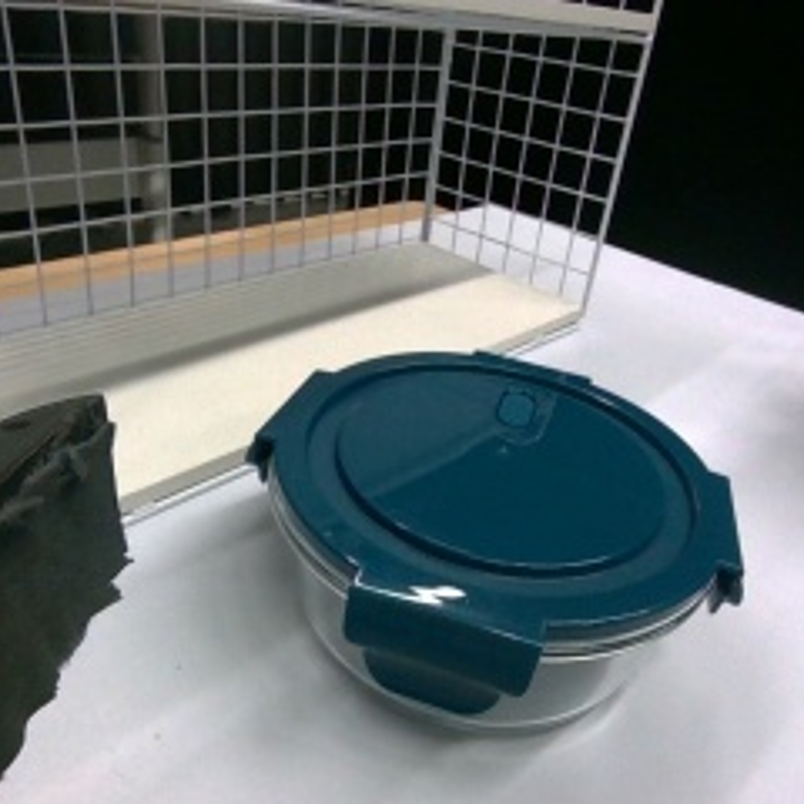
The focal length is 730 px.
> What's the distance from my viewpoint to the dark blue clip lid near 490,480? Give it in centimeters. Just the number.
22.9
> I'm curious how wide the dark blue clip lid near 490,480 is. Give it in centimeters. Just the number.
14.3
